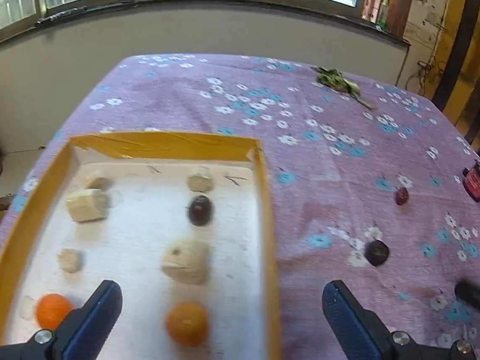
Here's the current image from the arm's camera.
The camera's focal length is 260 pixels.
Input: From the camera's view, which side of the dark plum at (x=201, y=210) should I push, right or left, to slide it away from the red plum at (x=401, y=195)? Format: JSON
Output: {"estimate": "right"}
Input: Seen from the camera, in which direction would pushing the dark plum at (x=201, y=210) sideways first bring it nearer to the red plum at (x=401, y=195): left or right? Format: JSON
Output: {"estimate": "right"}
